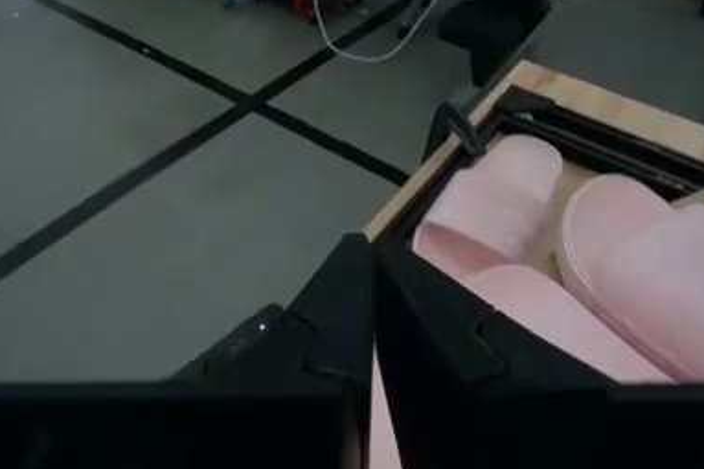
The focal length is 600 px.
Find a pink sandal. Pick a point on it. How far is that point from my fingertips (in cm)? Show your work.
Where the fingertips would meet: pixel (371, 271), depth: about 11.0 cm
Pink sandal: pixel (478, 232), depth: about 52.0 cm
Forward = object depth - fingertip depth = 52.0 - 11.0 = 41.0 cm
Right of the fingertips: about 13.2 cm
Down from the fingertips: about 3.8 cm
Straight-line distance = sqrt(forward^2 + right^2 + down^2) = sqrt(41.0^2 + 13.2^2 + 3.8^2) = 43.2 cm
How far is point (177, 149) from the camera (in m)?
2.02
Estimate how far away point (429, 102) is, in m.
2.30
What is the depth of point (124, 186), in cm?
186.1
